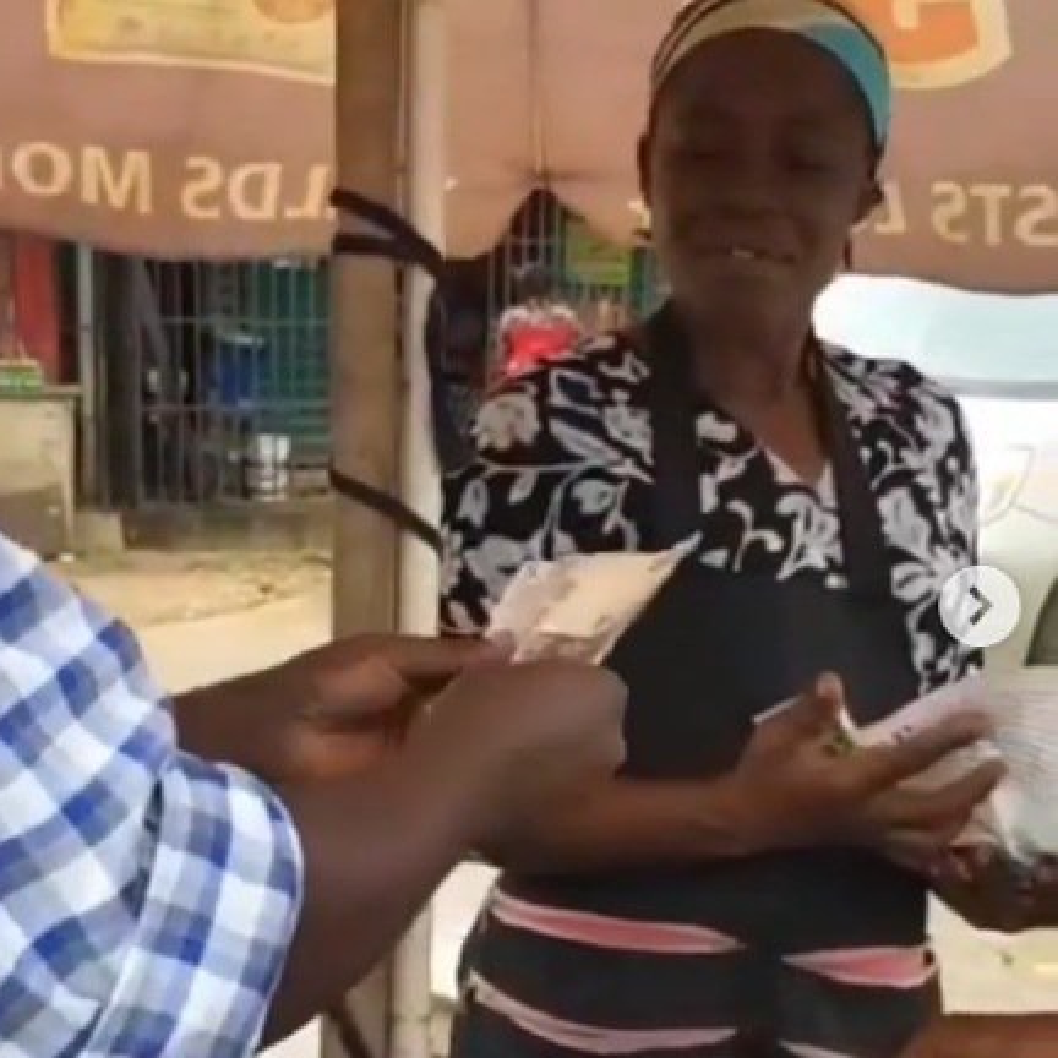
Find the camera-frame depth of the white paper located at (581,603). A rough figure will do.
The white paper located at (581,603) has a depth from the camera of 2.0 metres.
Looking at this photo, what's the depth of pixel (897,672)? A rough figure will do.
The camera sees pixel (897,672) at a depth of 2.4 metres.
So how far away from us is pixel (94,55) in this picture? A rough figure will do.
Along the camera's viewing axis, pixel (94,55) is 3.0 metres out.
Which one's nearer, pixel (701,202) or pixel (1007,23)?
Comparing how far pixel (701,202) and pixel (1007,23) are from the camera, the nearer is pixel (701,202).
